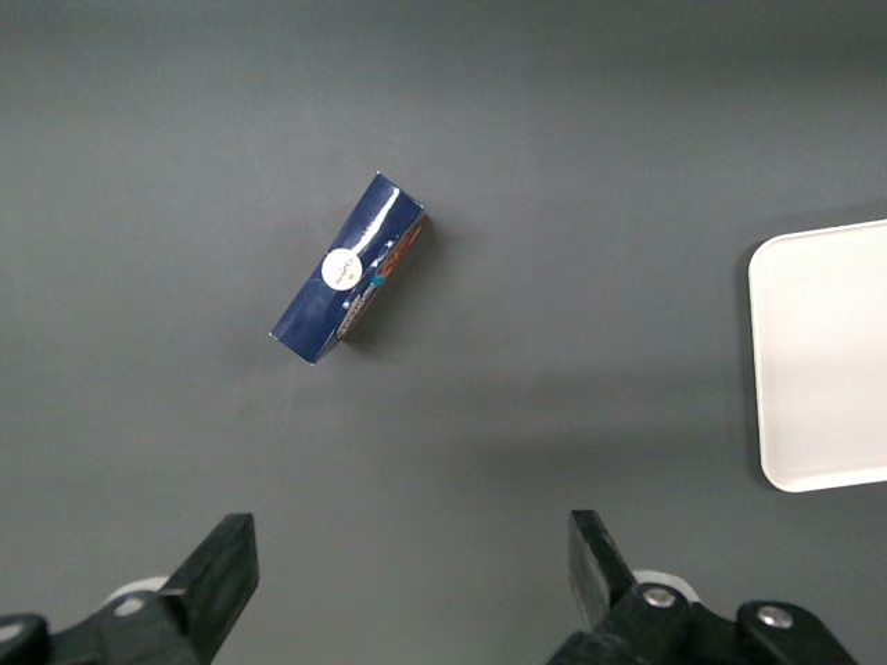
Q: Say whether the box seen at 349,288 is left of the gripper.
A: yes
Q: What's the z-distance of the box seen at 349,288 from the camera, in millimeters? Answer in a sentence.
A: The camera is separated from the box seen at 349,288 by 421 mm.
Q: Seen from my wrist camera, is the box seen at 349,288 above or below my line, and how far, in millimeters? Answer in a sentence.
A: Aligning the fingers with the box seen at 349,288, as seen in the wrist camera, takes a vertical move of 48 mm up.
